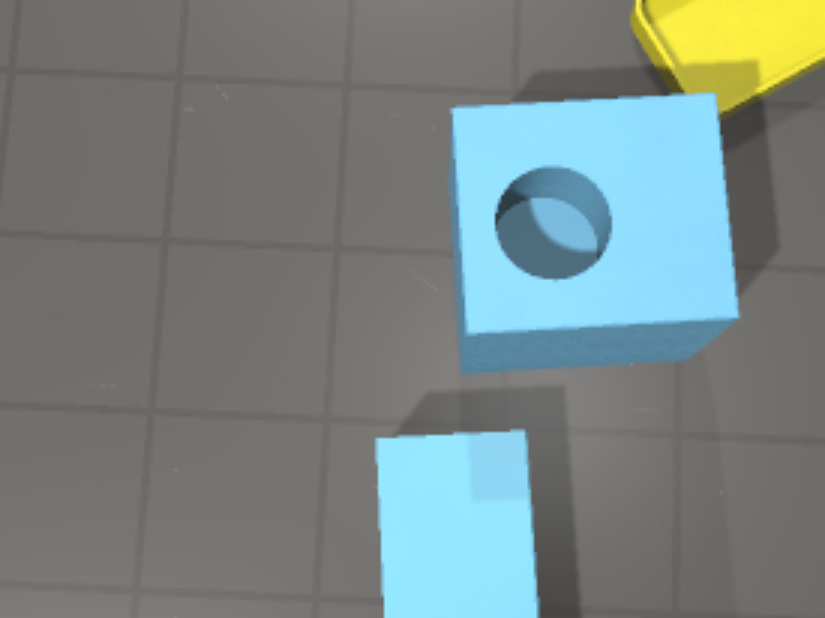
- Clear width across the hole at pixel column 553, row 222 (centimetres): 3 centimetres
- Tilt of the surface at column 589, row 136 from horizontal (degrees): 0°
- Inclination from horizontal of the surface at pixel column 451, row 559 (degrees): 0°
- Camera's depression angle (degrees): 79°
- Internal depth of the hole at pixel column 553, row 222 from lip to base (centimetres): 3 centimetres
